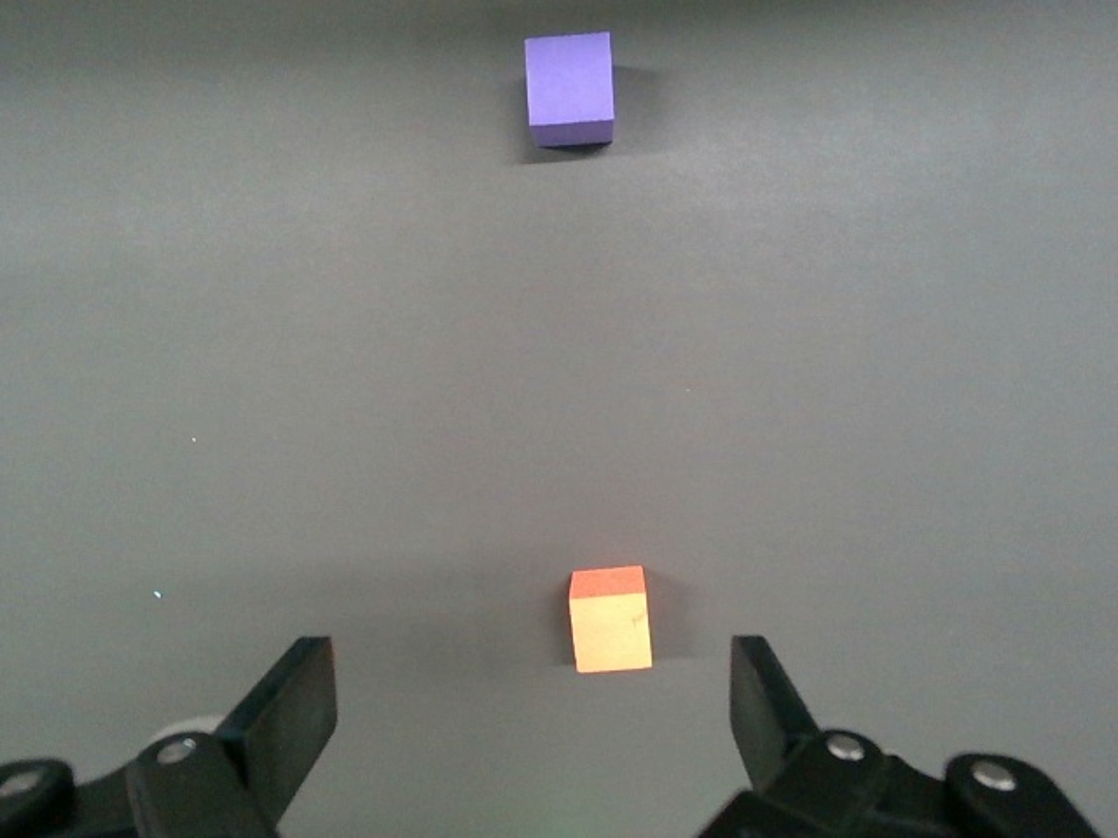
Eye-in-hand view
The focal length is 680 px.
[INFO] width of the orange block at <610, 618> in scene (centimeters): 6.2
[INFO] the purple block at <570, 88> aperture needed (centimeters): 6.2
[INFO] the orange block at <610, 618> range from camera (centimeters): 53.2
